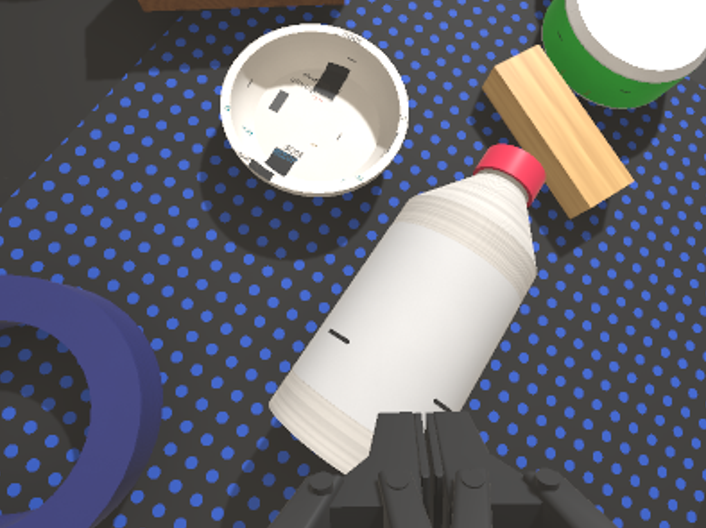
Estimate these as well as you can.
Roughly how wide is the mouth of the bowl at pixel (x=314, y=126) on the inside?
3.1 inches
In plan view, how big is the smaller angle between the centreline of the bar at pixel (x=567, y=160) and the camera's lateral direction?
60°
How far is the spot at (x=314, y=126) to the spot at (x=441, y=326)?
5.0 inches
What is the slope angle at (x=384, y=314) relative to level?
29°
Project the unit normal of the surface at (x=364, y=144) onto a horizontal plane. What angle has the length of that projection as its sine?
1°
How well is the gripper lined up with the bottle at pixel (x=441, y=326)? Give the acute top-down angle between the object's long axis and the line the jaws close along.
56°
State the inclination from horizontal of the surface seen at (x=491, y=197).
35°
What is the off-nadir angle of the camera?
11°
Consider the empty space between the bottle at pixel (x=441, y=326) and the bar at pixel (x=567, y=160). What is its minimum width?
1.0 inches
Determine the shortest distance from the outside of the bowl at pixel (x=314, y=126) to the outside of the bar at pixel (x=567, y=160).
2.0 inches
